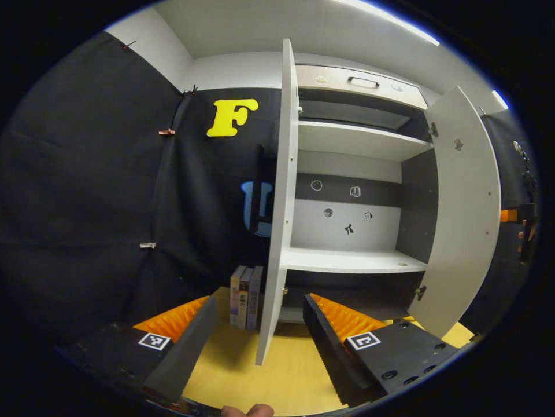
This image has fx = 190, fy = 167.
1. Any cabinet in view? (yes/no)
yes
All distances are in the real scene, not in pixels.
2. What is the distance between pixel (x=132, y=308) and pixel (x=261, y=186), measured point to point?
It comes to 104.3 centimetres.
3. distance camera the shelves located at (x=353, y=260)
I'd estimate 53.9 centimetres.
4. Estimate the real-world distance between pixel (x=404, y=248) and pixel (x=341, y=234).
My estimate is 29.2 centimetres.
